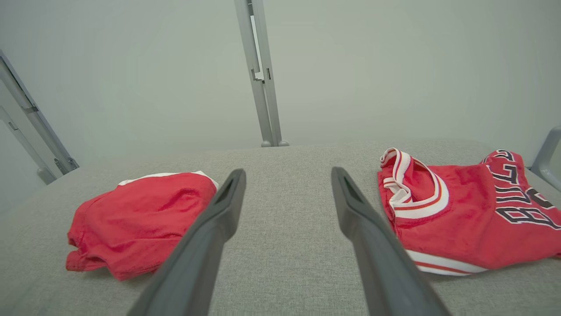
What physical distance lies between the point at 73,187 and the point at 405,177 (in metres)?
0.675

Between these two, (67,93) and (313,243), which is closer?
(313,243)

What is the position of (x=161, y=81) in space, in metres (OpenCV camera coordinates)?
(-0.429, -0.267, 0.764)

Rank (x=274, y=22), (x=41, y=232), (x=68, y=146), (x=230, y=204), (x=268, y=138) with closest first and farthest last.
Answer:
(x=230, y=204), (x=41, y=232), (x=274, y=22), (x=268, y=138), (x=68, y=146)

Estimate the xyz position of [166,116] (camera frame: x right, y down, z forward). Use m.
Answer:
(-0.448, -0.154, 0.835)

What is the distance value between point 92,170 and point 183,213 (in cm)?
45.0

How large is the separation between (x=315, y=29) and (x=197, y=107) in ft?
1.590

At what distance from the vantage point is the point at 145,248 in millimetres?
240

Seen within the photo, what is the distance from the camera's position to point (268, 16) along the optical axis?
2.025ft

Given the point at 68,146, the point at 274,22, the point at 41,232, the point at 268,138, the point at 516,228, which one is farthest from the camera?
the point at 68,146

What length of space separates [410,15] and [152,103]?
35.07 inches

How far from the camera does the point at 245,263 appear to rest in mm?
256

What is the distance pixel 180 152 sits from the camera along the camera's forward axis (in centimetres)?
90.9

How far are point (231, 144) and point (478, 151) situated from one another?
2.415ft

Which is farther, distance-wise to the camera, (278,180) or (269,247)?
(278,180)

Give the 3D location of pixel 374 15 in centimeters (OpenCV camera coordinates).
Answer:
(25.1, -38.3, 57.9)

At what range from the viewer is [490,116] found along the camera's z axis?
66.6 cm

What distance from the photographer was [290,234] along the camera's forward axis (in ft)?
0.922

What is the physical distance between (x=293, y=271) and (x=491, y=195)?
24.5 centimetres

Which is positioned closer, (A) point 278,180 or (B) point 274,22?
(A) point 278,180

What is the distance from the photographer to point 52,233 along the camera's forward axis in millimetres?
344

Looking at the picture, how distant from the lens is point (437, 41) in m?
0.589

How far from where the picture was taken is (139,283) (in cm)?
25.1
